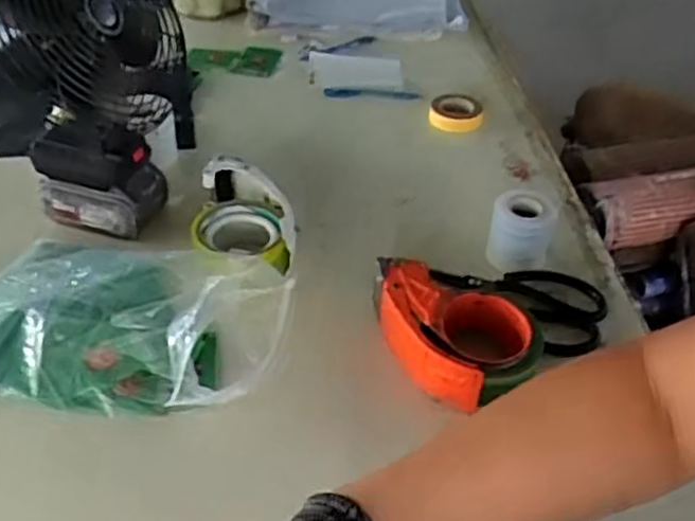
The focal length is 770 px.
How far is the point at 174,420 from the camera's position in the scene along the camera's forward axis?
24.39 inches

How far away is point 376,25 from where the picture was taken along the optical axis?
1042 mm

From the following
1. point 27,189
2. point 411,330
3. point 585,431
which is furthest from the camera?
point 27,189

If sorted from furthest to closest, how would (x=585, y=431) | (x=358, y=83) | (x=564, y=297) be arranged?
(x=358, y=83), (x=564, y=297), (x=585, y=431)

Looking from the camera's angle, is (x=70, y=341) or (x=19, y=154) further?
(x=19, y=154)

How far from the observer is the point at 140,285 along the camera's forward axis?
65.6 cm

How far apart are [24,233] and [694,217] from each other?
2.643 ft

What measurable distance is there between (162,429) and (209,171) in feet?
0.887

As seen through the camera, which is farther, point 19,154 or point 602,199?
point 602,199

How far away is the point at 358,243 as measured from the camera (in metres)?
0.789

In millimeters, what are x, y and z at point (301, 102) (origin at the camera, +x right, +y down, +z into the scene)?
(-57, -196, 955)

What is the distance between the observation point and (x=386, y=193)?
84.4 cm

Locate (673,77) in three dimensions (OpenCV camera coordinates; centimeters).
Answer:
(65.9, -37.0, 152.3)

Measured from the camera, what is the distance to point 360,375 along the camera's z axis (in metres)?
0.689

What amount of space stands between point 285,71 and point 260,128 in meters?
0.123

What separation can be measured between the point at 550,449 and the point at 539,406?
0.025 meters

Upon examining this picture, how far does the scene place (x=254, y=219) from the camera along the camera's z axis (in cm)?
74.7

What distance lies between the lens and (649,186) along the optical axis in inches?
39.39

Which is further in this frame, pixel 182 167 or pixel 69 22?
pixel 182 167

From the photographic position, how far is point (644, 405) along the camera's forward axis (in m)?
0.432

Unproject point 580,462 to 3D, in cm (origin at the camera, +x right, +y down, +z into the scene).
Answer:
(13.2, 11.5, 43.1)

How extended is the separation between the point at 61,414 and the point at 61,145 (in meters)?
0.264

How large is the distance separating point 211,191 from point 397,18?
1.339 feet
